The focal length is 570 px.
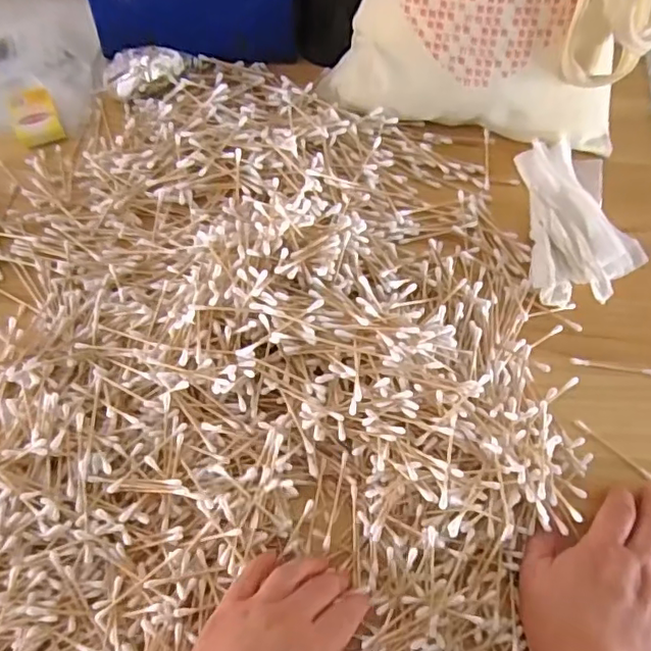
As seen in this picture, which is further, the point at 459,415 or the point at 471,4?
the point at 471,4

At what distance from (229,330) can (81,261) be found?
0.17 metres

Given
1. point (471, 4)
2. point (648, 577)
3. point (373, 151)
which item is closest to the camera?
point (648, 577)

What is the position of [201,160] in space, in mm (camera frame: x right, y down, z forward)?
(-117, -148, 545)

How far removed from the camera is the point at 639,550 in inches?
15.09

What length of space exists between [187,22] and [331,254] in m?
0.30

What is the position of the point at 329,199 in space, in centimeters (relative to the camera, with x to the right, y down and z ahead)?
(0.1, -11.1, 54.0)

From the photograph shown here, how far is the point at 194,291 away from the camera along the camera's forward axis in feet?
1.47

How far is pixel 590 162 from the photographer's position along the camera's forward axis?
590 mm

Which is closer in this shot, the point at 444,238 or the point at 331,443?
the point at 331,443

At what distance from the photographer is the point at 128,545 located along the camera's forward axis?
37.6 centimetres

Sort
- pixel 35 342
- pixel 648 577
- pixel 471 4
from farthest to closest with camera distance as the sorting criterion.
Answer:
pixel 471 4 → pixel 35 342 → pixel 648 577

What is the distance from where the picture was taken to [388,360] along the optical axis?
424 mm

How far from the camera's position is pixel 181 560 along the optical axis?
37.8 cm

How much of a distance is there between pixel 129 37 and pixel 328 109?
0.22 meters

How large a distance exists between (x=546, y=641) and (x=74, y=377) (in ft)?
1.32

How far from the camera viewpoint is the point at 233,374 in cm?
41.9

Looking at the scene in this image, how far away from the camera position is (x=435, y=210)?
55.4cm

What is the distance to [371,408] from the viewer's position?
1.371ft

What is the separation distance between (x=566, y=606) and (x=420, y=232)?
0.33 metres

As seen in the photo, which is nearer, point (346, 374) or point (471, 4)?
point (346, 374)

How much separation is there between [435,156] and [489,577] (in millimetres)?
385

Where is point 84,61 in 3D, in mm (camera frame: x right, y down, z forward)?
(-255, -270, 623)
